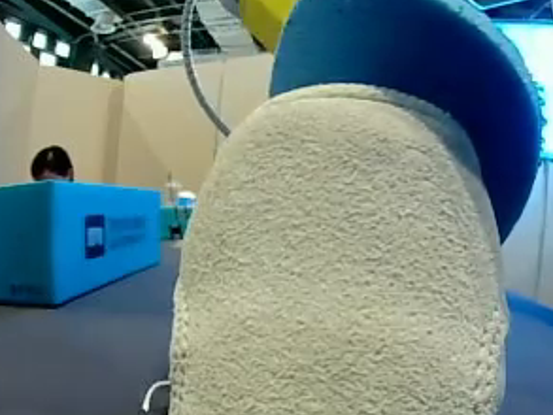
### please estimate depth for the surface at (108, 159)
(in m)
Looks like 2.752 meters.

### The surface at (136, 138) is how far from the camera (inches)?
I'd estimate 107.9 inches.

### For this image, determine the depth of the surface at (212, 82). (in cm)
Close to 261.6 centimeters.

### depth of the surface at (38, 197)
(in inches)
About 15.5 inches.

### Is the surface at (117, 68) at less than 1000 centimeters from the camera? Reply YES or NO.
YES.

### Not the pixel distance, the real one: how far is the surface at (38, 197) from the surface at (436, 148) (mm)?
It's about 441 millimeters.

